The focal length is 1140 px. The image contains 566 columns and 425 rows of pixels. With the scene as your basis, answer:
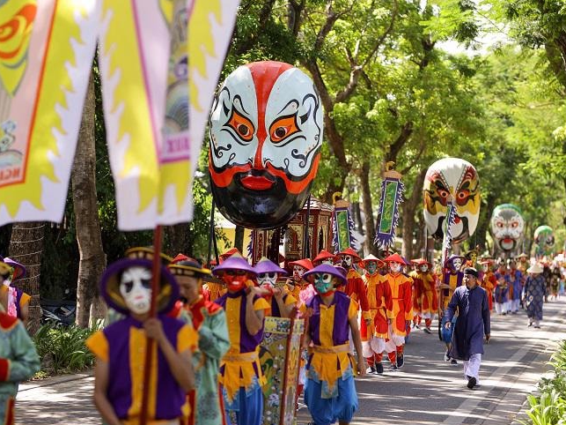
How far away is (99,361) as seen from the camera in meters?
5.93

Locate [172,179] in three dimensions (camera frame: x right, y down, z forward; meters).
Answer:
(-0.52, -0.15, 5.34)

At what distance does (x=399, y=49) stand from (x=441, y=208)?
882 centimetres

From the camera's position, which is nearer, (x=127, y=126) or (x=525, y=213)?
(x=127, y=126)

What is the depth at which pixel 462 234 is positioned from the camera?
28.2 m

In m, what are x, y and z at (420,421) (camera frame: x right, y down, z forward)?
(1.55, 2.36, 12.95)

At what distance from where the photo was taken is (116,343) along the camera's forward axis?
5938 millimetres

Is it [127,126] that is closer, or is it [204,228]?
[127,126]

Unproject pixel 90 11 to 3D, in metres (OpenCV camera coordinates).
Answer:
(-1.09, -1.14, 6.48)

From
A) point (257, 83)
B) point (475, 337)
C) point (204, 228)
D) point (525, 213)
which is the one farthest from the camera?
point (525, 213)

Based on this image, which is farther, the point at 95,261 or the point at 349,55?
the point at 349,55

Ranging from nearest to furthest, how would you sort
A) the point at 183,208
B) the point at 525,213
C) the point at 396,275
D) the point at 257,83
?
the point at 183,208, the point at 257,83, the point at 396,275, the point at 525,213

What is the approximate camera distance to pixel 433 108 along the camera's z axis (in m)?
35.3

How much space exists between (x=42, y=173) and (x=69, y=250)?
18.5m

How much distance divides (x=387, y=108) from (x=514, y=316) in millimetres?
8342

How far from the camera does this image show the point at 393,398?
49.0 feet

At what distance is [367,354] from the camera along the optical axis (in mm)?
18110

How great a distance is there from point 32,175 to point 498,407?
950 centimetres

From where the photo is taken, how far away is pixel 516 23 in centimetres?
1706

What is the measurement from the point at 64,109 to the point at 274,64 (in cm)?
786

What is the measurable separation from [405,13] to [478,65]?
5839 mm

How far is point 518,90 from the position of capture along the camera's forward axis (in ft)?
123

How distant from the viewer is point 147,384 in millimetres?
5455
